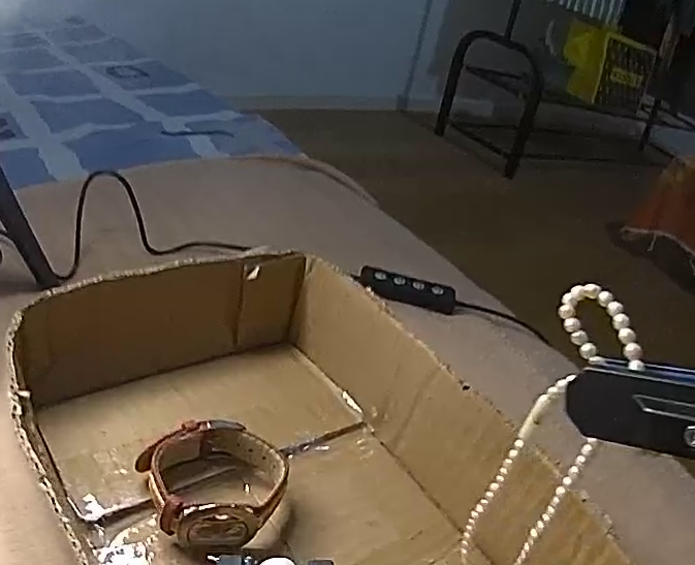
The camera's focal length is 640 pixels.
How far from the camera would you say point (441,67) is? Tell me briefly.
About 222.1 cm.
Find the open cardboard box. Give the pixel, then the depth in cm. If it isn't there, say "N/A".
(434,375), 29.2 cm
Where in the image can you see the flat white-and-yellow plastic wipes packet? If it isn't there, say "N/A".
N/A
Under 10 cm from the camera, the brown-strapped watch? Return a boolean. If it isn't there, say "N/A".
false
